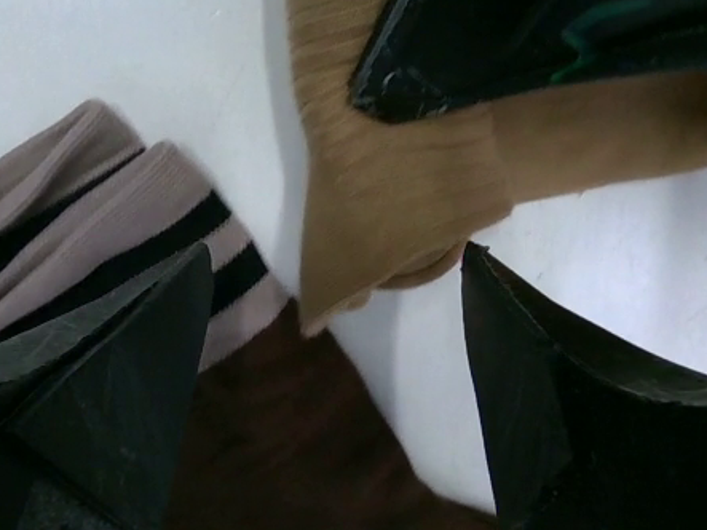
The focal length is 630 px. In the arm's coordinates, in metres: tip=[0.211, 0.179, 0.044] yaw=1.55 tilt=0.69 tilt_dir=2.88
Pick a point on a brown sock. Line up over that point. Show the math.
Brown sock: pixel (398, 193)
Spot straight below the gripper: (333, 260)
Error right in the image ~ 0.015 m
Error up in the image ~ 0.016 m
Image right, in the arm's axes = (cos(yaw), sin(yaw)) = (cos(1.55), sin(1.55)) = (0.021, 1.000)
Image up, in the arm's axes = (-sin(yaw), cos(yaw)) = (-1.000, 0.021)
Move = error right * image right + error up * image up = 0.015 * (0.021, 1.000) + 0.016 * (-1.000, 0.021) = (-0.016, 0.015) m
Target = tip + move = (0.211, 0.179) + (-0.016, 0.015) = (0.195, 0.194) m
Distance to move = sqrt((-0.016)**2 + 0.015**2) = 0.022 m
Lined up already (within 0.02 m)? 0.022 >= 0.02, so no
